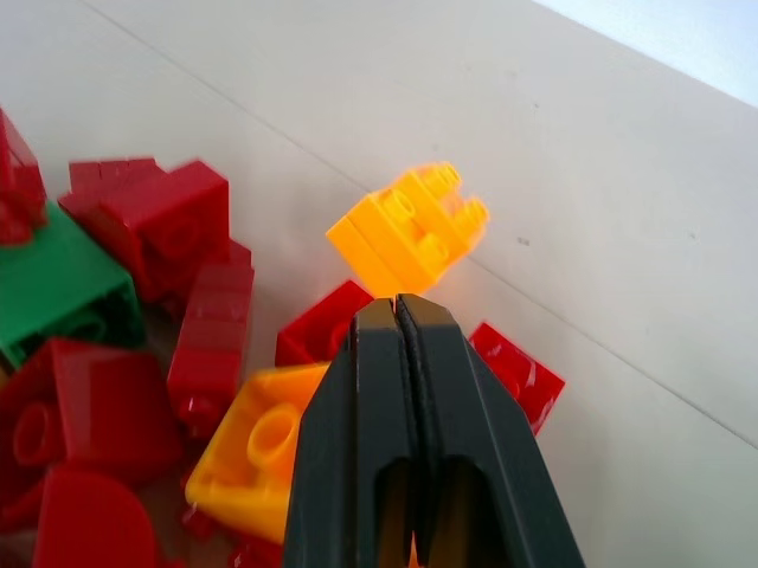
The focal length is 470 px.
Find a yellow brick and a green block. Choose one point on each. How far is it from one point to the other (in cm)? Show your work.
Yellow brick: pixel (409, 231), depth: about 14.7 cm
Green block: pixel (59, 285), depth: about 11.9 cm
Gap in the image plane: about 9.3 cm
Depth gap = 14.7 - 11.9 = 2.8 cm
Total distance = sqrt(gap in the image plane^2 + depth gap^2) = sqrt(9.3^2 + 2.8^2) = 9.7 cm
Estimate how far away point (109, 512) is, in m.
0.088
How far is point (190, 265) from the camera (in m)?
0.141
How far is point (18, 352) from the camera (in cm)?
10.9
